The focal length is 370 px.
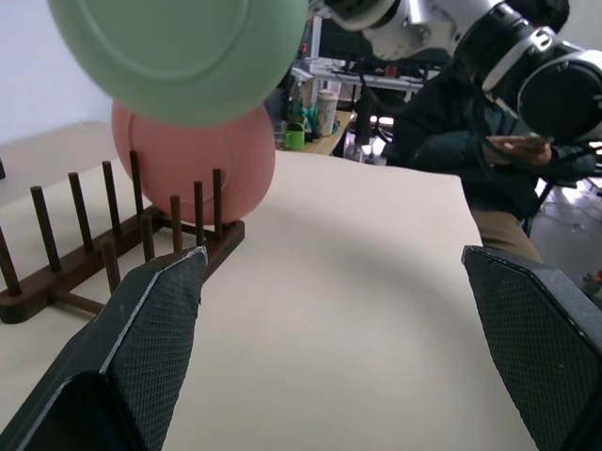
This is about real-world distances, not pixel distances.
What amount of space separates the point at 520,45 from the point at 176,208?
1.018 ft

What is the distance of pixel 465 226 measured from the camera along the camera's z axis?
511 mm

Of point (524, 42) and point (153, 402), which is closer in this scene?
point (153, 402)

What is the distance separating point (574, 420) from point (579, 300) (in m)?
0.021

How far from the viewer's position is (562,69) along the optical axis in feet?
0.884

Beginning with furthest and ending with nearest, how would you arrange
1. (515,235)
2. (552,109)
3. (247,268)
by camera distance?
1. (515,235)
2. (247,268)
3. (552,109)

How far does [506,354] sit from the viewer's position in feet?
0.265

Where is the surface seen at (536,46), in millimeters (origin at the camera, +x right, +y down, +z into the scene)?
(183, -141, 284)

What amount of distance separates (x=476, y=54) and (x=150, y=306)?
340 mm

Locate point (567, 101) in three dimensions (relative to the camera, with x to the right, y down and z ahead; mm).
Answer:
(199, -95, 273)

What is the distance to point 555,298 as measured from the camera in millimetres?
68

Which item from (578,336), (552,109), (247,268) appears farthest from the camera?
(247,268)

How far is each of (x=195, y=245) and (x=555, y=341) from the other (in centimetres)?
36.3

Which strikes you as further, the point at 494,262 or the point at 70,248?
the point at 70,248

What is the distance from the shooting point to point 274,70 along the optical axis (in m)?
0.239

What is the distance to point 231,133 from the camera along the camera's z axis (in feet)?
1.090

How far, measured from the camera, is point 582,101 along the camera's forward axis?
268 mm

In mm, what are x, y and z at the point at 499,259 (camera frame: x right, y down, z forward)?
(46, 8, 86)

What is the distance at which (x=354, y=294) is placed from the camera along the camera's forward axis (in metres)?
0.353

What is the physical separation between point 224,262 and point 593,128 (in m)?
0.334

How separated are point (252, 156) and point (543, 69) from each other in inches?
9.62

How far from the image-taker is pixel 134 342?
0.062 m

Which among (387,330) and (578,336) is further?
(387,330)
